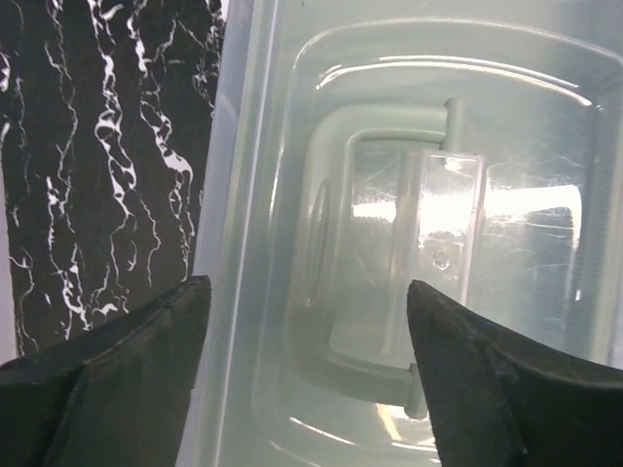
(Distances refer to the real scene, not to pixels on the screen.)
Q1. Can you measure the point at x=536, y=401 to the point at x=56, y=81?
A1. 47.1 centimeters

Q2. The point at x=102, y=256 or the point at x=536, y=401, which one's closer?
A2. the point at x=536, y=401

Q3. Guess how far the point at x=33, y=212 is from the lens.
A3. 40.3 centimeters

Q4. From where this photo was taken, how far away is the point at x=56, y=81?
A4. 40.2 centimeters

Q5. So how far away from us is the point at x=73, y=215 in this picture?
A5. 39.8 centimeters

